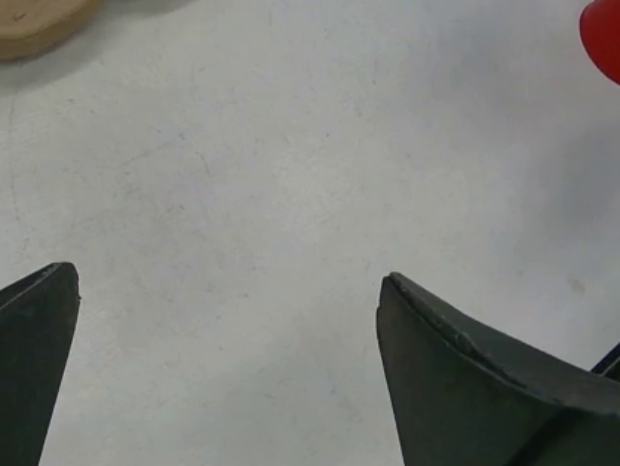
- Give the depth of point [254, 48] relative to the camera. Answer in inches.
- About 17.9 inches
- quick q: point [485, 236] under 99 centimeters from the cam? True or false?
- True
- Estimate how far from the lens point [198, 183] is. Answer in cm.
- About 40.6 centimeters
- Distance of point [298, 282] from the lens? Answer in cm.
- About 41.5 centimeters
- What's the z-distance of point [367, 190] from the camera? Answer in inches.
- About 18.0 inches
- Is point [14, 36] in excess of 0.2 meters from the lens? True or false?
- True
